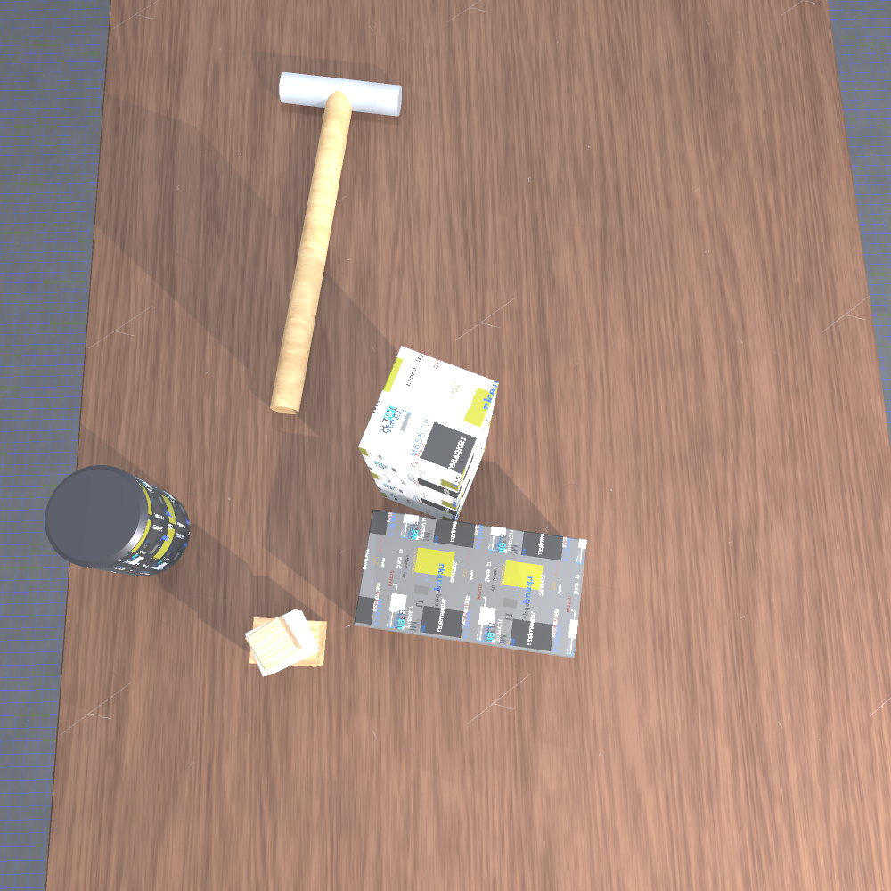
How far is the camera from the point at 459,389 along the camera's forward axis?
52.8 cm

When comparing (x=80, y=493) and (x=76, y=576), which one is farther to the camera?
(x=76, y=576)

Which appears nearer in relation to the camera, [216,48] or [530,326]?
[530,326]

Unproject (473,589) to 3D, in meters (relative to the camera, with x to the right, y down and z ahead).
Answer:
(0.021, 0.107, 0.626)

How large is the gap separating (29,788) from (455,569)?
48.10 inches

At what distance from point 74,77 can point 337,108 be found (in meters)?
1.302

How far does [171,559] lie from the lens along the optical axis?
26.87 inches

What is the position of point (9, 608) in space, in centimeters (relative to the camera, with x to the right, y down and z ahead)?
(-79.6, 29.7, 153.4)

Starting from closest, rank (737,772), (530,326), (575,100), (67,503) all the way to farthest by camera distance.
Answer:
1. (67,503)
2. (737,772)
3. (530,326)
4. (575,100)

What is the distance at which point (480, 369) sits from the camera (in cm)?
73.8

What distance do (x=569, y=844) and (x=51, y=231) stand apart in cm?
155.9

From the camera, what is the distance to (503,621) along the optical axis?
0.621m

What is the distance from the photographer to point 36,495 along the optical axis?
1.578 metres

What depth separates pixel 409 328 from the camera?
746 millimetres

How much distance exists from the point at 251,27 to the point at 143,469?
1.447 feet

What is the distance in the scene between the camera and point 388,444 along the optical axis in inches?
20.49

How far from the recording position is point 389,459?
0.521 meters

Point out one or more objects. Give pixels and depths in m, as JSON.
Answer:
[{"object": "box", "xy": [429, 433], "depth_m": 0.522}]
